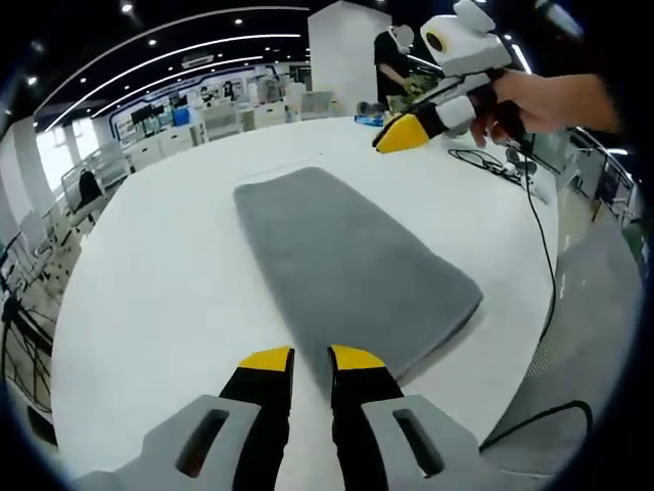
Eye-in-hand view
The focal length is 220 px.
Relative to the camera, pixel (482, 117) sits at a depth of 15 cm.
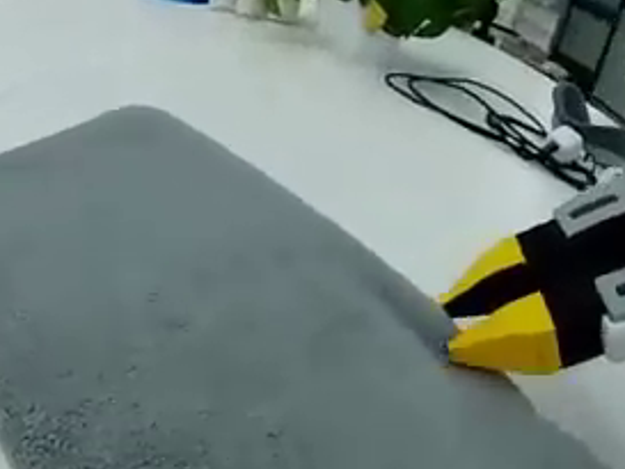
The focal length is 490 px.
Relative to the camera, pixel (584, 245) sits at a depth of 19 cm.
